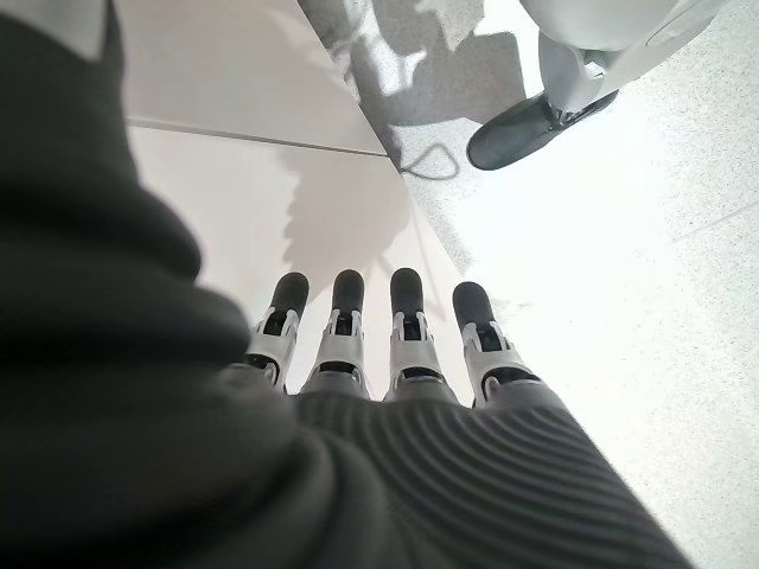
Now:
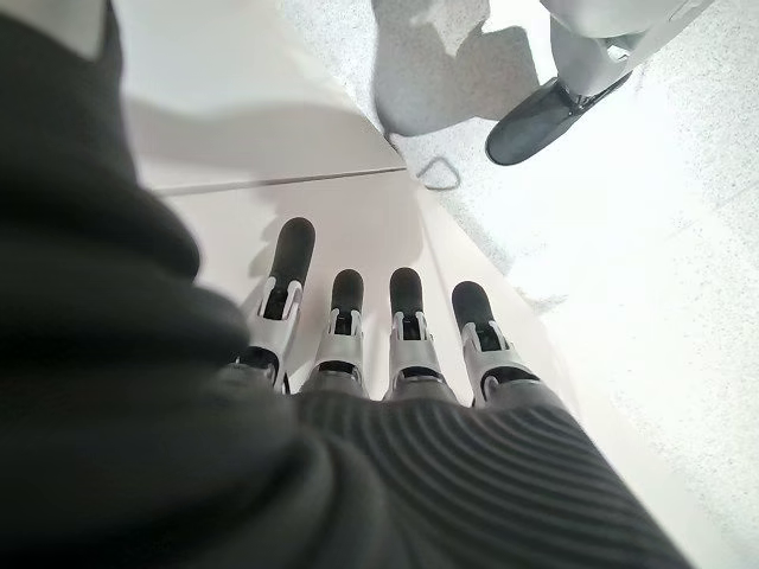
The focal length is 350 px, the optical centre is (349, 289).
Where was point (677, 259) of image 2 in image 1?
[627, 284]
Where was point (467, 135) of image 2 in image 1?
[451, 134]
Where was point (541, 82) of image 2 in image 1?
[528, 92]
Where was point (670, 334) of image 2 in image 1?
[609, 355]
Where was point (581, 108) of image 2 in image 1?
[562, 124]
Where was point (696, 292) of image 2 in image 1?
[639, 318]
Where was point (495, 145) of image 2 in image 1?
[475, 148]
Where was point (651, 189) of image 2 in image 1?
[614, 214]
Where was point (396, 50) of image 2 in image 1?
[394, 34]
